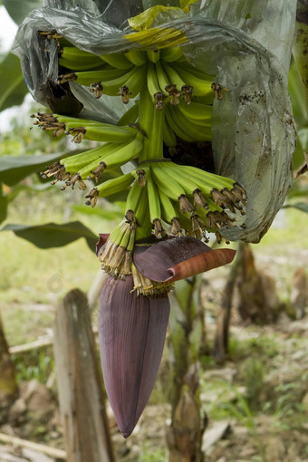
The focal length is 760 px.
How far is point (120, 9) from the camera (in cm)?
126.0
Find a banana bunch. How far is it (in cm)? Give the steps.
Pixel: (145, 143)
Edge pixels: (120, 52), (168, 288)
Apparent size = sqrt((168 - 120)^2 + (288 - 52)^2) = 241 px
Real size ≈ 40.3 cm
Depth = focal length * real size / apparent size = 760 * 40.3 / 241 = 127.1 cm
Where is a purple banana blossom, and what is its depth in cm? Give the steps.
Pixel: (144, 322)
Edge pixels: (119, 427), (177, 238)
Apparent size = sqrt((177 - 119)^2 + (427 - 238)^2) = 198 px
Real size ≈ 31.8 cm
Depth = focal length * real size / apparent size = 760 * 31.8 / 198 = 122.1 cm
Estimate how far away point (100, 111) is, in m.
1.441
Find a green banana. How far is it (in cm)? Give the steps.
Pixel: (101, 132)
Edge pixels: (67, 129), (135, 135)
Apparent size = sqrt((135 - 67)^2 + (135 - 129)^2) = 68 px
Real size ≈ 11.4 cm
Depth = focal length * real size / apparent size = 760 * 11.4 / 68 = 127.4 cm
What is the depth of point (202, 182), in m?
1.232
